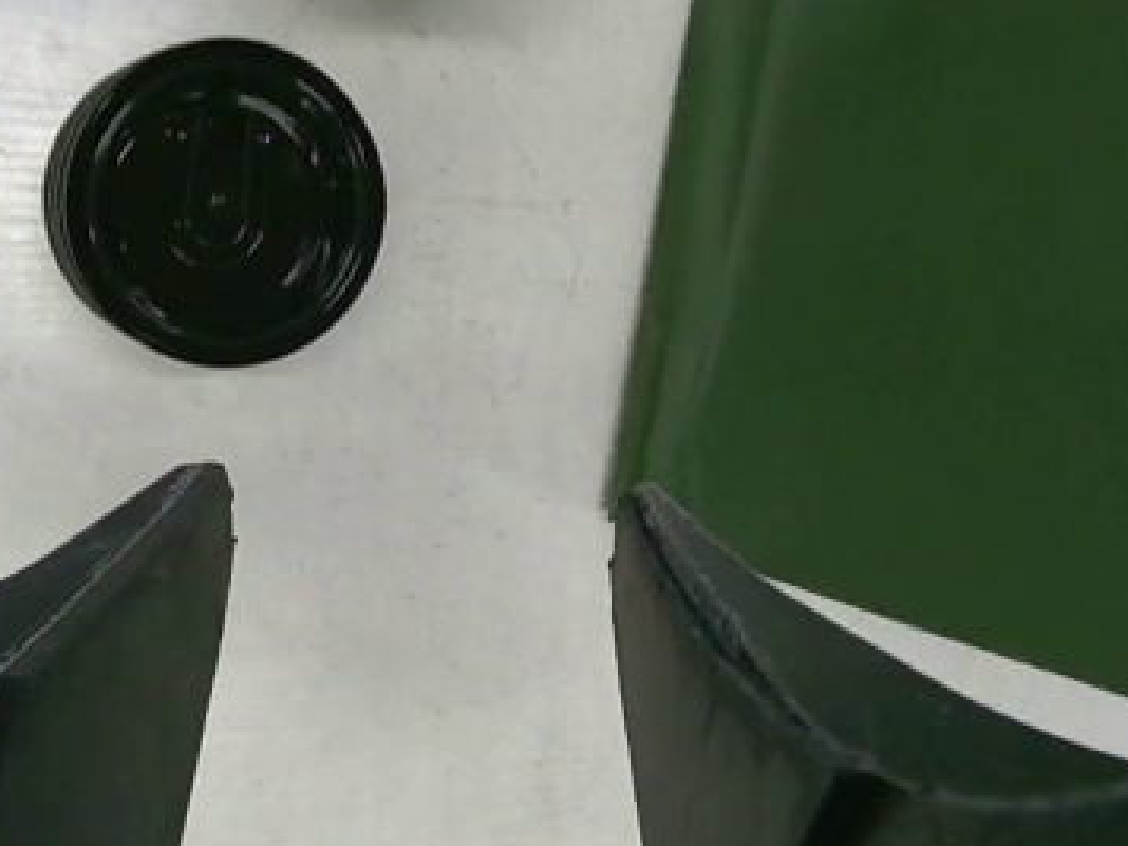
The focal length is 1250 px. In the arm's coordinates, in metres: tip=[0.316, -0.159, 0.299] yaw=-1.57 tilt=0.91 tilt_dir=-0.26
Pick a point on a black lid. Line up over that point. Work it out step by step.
Black lid: at (217, 204)
Going straight down, the gripper lands at: (181, 392)
Offset right in the picture: about 0.003 m
Offset up in the picture: about 0.057 m
Picture right, in the arm's axes = (cos(yaw), sin(yaw)) = (cos(-1.57), sin(-1.57)) = (0.001, -1.000)
Picture up, in the arm's axes = (-sin(yaw), cos(yaw)) = (1.000, 0.001)
Move = offset right * picture right + offset up * picture up = 0.003 * (0.001, -1.000) + 0.057 * (1.000, 0.001) = (0.057, -0.003) m
New position = tip + move = (0.316, -0.159) + (0.057, -0.003) = (0.373, -0.162) m
Length of the move = sqrt(0.057^2 + (-0.003)^2) = 0.057 m
Already lined up (within 0.02 m)? 0.057 >= 0.02, so no
